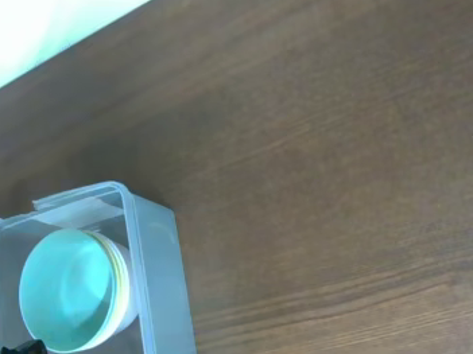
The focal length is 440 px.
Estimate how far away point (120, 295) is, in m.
0.411
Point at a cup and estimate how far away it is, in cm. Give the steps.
Pixel: (78, 304)
Edge pixels: (68, 230), (83, 349)
Apparent size = √((83 − 68)² + (349 − 230)²) = 120 px
True size ≈ 11.8 cm
Distance from the camera = focal length × true size ÷ apparent size = 440 × 11.8 ÷ 120 = 43.3 cm
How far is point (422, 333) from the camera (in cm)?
37.2
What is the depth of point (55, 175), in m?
0.551
